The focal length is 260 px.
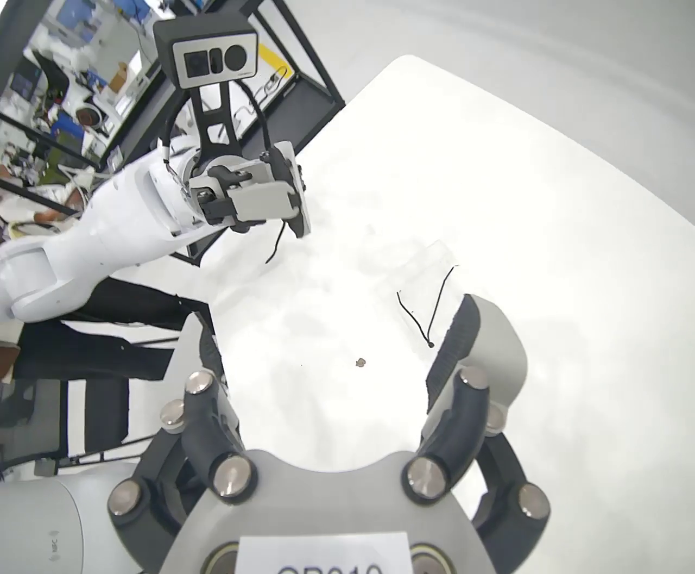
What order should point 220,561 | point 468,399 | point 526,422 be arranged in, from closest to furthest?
1. point 220,561
2. point 468,399
3. point 526,422

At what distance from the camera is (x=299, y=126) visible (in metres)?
0.82

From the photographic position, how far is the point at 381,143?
1.353 feet

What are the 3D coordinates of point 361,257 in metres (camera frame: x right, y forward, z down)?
(0.028, 0.379, -0.036)

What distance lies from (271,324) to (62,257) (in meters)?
0.30

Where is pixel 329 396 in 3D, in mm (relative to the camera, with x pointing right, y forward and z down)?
(-16, 346, 149)

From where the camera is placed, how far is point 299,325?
1.316 feet

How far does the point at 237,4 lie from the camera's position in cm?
55.6

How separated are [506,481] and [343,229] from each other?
367 millimetres

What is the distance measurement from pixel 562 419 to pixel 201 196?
353 mm

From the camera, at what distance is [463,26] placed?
3.804 feet

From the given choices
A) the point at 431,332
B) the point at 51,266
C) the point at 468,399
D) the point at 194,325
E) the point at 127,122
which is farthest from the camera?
the point at 127,122

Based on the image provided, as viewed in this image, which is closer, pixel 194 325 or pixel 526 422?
pixel 194 325

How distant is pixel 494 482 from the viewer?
0.07 meters

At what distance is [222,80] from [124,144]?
0.86 m

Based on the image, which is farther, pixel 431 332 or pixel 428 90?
pixel 428 90

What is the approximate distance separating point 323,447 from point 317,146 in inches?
19.26

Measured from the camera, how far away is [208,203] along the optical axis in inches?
7.09

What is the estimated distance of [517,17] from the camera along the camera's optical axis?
103.9 cm

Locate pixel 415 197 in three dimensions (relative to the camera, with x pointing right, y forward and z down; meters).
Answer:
(0.102, 0.360, -0.117)

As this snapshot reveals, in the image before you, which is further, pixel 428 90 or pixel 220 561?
pixel 428 90

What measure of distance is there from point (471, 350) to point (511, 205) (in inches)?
11.26

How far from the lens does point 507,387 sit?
0.264ft
